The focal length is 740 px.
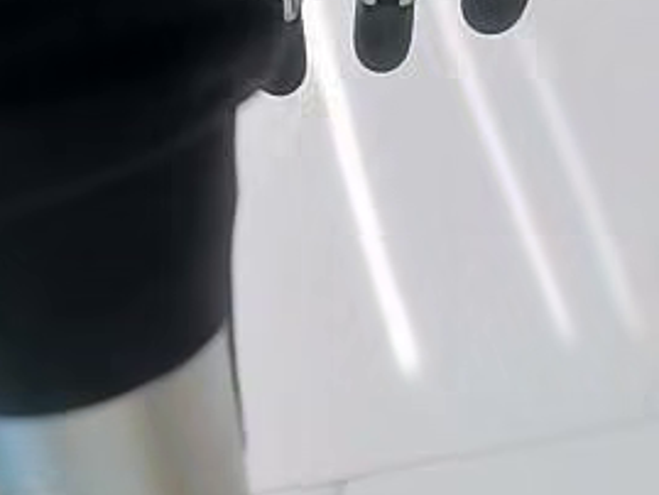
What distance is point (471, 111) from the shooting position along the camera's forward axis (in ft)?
1.846

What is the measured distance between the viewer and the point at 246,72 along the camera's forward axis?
0.212 ft

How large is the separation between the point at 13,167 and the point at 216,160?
0.018m

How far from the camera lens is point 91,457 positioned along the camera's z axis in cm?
6.3

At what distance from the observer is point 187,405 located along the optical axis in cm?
6.8

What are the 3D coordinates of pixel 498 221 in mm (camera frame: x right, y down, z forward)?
(123, -19, 551)

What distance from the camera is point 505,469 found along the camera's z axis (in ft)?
1.770

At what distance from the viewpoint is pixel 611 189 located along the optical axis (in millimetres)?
511

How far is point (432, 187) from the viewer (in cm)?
57.7

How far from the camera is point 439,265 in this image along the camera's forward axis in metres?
0.571

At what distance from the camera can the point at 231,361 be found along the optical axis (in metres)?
0.076

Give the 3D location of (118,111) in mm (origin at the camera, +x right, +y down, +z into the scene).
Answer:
(-16, -10, 55)

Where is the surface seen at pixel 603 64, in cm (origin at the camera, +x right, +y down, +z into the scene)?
(18.5, -12.5, 51.2)
